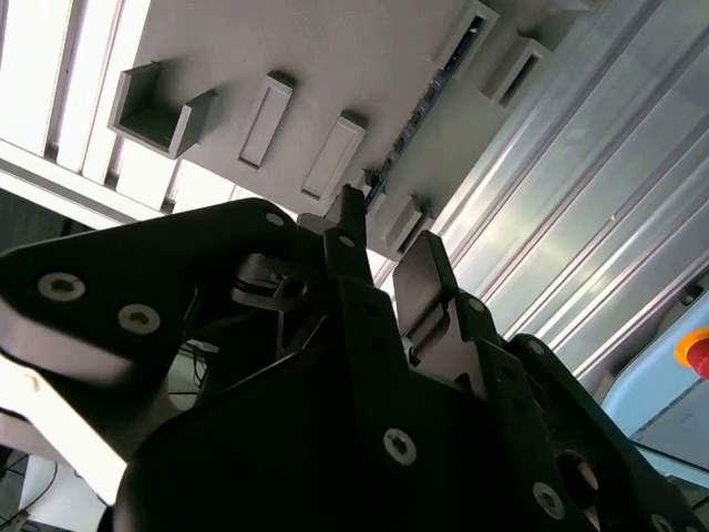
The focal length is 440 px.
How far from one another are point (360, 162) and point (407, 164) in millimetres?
30

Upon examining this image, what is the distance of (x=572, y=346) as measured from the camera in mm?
362

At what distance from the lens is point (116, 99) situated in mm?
226

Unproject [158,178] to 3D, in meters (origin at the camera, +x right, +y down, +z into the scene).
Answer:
(-0.132, -0.057, 0.296)

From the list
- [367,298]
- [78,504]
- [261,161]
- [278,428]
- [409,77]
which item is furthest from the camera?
[78,504]

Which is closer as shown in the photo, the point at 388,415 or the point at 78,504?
the point at 388,415

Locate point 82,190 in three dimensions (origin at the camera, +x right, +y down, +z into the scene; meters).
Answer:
(-0.188, -0.050, 0.302)

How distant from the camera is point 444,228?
0.310m

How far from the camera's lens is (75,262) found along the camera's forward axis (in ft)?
0.244

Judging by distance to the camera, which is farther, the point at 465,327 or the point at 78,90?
the point at 78,90

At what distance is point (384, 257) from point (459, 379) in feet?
0.731

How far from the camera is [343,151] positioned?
26.7cm

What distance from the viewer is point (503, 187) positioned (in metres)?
0.293

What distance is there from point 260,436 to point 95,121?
285 millimetres

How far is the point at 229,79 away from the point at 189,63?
24mm

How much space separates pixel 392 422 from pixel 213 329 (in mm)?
52

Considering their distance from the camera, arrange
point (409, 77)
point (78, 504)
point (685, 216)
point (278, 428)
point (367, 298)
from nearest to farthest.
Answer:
point (278, 428) → point (367, 298) → point (409, 77) → point (685, 216) → point (78, 504)

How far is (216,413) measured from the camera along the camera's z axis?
65 millimetres

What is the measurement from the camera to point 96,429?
63 mm

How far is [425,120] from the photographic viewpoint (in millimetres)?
265

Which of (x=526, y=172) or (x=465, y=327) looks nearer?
(x=465, y=327)

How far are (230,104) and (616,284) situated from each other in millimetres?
303

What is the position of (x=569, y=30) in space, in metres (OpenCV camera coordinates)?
(0.122, -0.130, 0.244)
